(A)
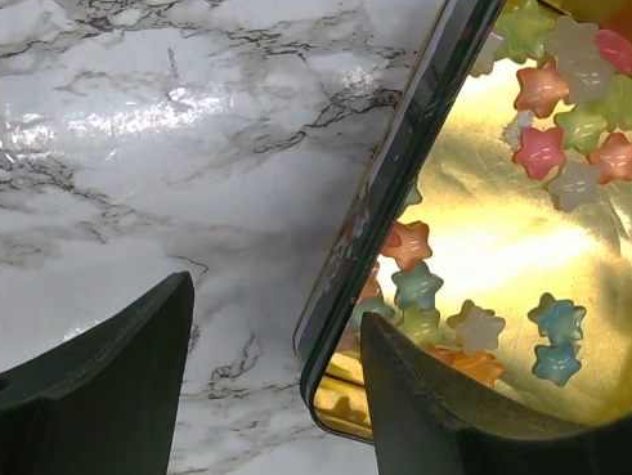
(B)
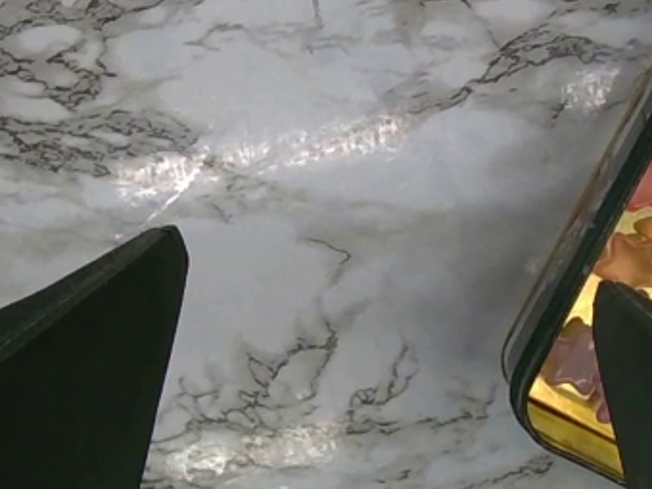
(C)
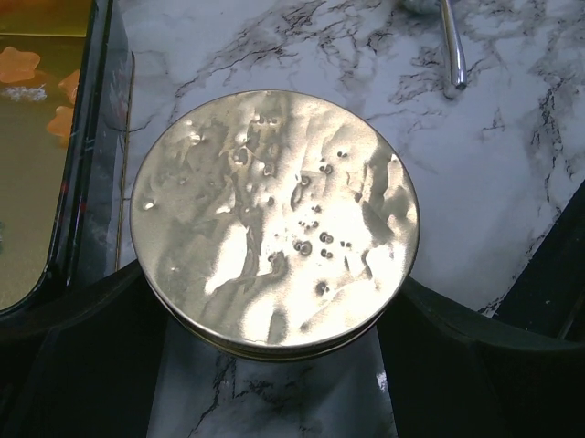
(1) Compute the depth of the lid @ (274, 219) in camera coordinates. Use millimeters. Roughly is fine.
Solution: 97
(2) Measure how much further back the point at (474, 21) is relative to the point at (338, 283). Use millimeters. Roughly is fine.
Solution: 177
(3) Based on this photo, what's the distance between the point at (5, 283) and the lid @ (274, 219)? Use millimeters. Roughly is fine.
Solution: 119
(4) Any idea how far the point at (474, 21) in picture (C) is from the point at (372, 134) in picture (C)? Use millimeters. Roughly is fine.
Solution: 229
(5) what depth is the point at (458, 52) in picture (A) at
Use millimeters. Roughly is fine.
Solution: 156
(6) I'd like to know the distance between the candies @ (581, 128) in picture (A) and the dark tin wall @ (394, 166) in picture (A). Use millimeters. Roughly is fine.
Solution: 91
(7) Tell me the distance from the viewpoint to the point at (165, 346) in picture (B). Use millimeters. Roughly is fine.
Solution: 151
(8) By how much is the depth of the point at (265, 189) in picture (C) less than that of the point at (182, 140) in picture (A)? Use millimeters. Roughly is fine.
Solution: 93
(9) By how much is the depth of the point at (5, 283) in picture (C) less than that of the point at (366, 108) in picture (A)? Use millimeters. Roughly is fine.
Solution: 61
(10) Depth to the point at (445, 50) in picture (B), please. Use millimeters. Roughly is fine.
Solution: 238
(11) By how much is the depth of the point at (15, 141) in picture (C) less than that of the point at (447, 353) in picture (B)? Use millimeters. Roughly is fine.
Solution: 80
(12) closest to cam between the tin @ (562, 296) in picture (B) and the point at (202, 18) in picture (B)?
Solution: tin @ (562, 296) in picture (B)
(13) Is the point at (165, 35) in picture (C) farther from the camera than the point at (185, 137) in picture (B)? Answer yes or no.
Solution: no
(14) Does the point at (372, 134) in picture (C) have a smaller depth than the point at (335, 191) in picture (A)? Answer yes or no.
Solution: yes
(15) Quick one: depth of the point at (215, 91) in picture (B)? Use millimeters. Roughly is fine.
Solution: 250
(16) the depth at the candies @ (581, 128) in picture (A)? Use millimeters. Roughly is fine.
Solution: 206
